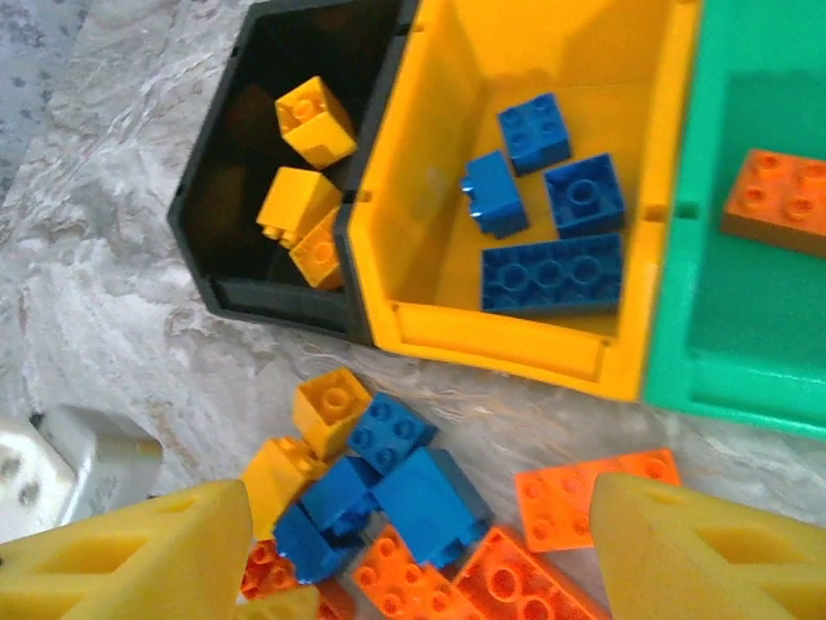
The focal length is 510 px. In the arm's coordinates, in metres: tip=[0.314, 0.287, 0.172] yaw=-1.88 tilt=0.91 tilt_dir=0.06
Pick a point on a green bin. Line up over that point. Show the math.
Green bin: at (762, 336)
Spot straight below the gripper: (557, 505)
Gap right in the picture: about 0.089 m
Gap up in the picture: about 0.063 m
Picture right, in the arm's axes = (cos(yaw), sin(yaw)) = (cos(-1.88), sin(-1.88)) = (-0.304, -0.953)
Picture up, in the arm's axes = (-sin(yaw), cos(yaw)) = (0.953, -0.304)
Move = gap right * picture right + gap up * picture up = 0.089 * (-0.304, -0.953) + 0.063 * (0.953, -0.304) = (0.033, -0.104) m
New position = tip + move = (0.314, 0.287) + (0.033, -0.104) = (0.347, 0.183) m
Length of the move = sqrt(0.033^2 + (-0.104)^2) = 0.109 m
Lined up to begin with (within 0.02 m)? 0.109 >= 0.02, so no
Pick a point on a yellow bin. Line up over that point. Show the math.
Yellow bin: at (503, 339)
Spot straight below the gripper: (557, 505)
Gap right in the picture: about -0.010 m
Gap up in the picture: about 0.066 m
Picture right, in the arm's axes = (cos(yaw), sin(yaw)) = (cos(-1.88), sin(-1.88)) = (-0.304, -0.953)
Picture up, in the arm's axes = (-sin(yaw), cos(yaw)) = (0.953, -0.304)
Move = gap right * picture right + gap up * picture up = -0.010 * (-0.304, -0.953) + 0.066 * (0.953, -0.304) = (0.066, -0.011) m
New position = tip + move = (0.314, 0.287) + (0.066, -0.011) = (0.380, 0.276) m
Length of the move = sqrt(0.066^2 + (-0.011)^2) = 0.067 m
Lined up to begin with (within 0.02 m)? 0.067 >= 0.02, so no
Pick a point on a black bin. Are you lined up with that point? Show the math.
Black bin: at (260, 304)
Spot straight below the gripper: (557, 505)
Gap right in the picture: about -0.147 m
Gap up in the picture: about 0.108 m
Picture right, in the arm's axes = (cos(yaw), sin(yaw)) = (cos(-1.88), sin(-1.88)) = (-0.304, -0.953)
Picture up, in the arm's axes = (-sin(yaw), cos(yaw)) = (0.953, -0.304)
Move = gap right * picture right + gap up * picture up = -0.147 * (-0.304, -0.953) + 0.108 * (0.953, -0.304) = (0.148, 0.107) m
New position = tip + move = (0.314, 0.287) + (0.148, 0.107) = (0.462, 0.394) m
Length of the move = sqrt(0.148^2 + 0.107^2) = 0.183 m
Lined up (within 0.02 m)? 0.183 >= 0.02, so no
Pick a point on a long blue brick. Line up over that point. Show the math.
Long blue brick: at (554, 274)
Spot straight below the gripper: (557, 505)
Gap right in the picture: about 0.012 m
Gap up in the picture: about 0.099 m
Picture right, in the arm's axes = (cos(yaw), sin(yaw)) = (cos(-1.88), sin(-1.88)) = (-0.304, -0.953)
Picture up, in the arm's axes = (-sin(yaw), cos(yaw)) = (0.953, -0.304)
Move = gap right * picture right + gap up * picture up = 0.012 * (-0.304, -0.953) + 0.099 * (0.953, -0.304) = (0.091, -0.042) m
New position = tip + move = (0.314, 0.287) + (0.091, -0.042) = (0.405, 0.245) m
Length of the move = sqrt(0.091^2 + (-0.042)^2) = 0.100 m
Lined up to begin with (within 0.02 m)? 0.100 >= 0.02, so no
